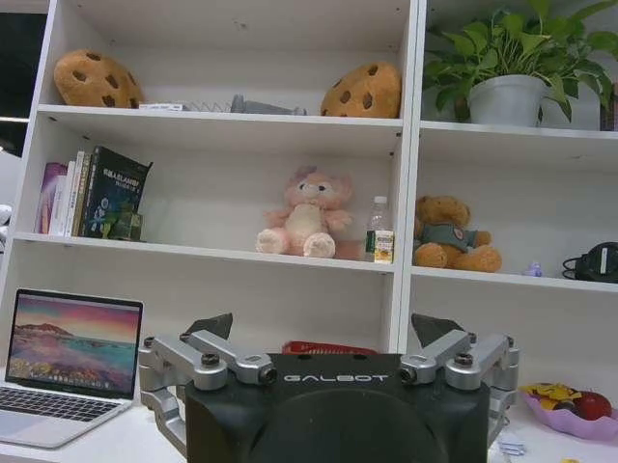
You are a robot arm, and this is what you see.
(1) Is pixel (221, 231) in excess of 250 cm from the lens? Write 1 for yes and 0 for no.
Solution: 0
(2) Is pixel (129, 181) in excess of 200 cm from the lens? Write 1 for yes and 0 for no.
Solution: 0
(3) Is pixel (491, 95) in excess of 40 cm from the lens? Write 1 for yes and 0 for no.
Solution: 1
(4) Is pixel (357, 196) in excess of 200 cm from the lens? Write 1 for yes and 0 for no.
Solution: 0
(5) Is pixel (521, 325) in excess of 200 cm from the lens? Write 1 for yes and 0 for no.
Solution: 0
